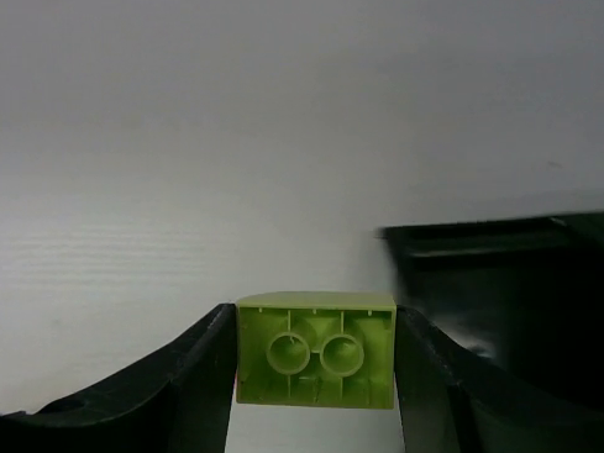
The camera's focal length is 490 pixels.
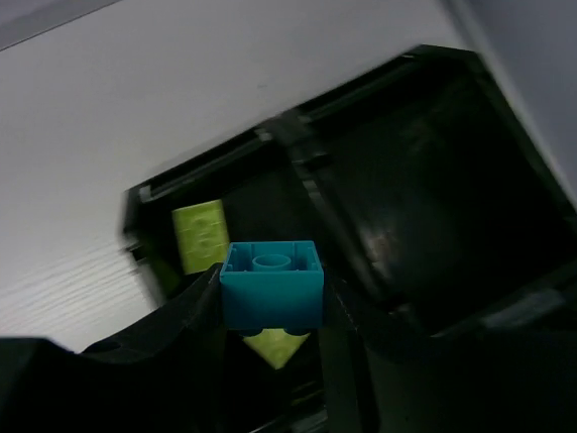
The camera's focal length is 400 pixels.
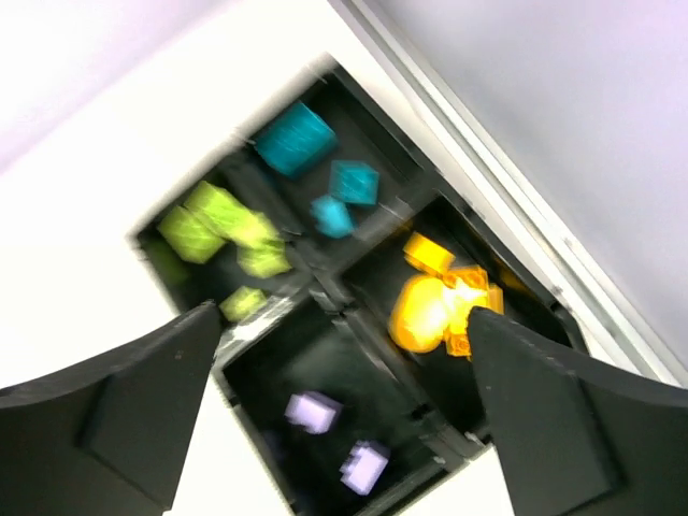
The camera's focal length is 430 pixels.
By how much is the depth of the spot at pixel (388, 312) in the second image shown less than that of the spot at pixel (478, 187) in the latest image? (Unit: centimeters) 17.4 centimeters
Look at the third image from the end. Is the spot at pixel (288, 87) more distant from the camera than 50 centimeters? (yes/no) no
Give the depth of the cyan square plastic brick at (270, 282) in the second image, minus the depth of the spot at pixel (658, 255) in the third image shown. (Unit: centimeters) -18.7 centimeters
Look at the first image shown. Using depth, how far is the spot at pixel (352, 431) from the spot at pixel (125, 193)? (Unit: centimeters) 20.2 centimeters
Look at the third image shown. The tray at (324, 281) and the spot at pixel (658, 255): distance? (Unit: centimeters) 24.9 centimeters
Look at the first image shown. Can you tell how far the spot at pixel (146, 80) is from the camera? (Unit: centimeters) 32.0 centimeters
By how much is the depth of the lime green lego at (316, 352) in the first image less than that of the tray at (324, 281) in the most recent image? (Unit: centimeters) 18.7 centimeters
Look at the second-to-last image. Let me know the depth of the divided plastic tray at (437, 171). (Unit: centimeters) 31.0 centimeters
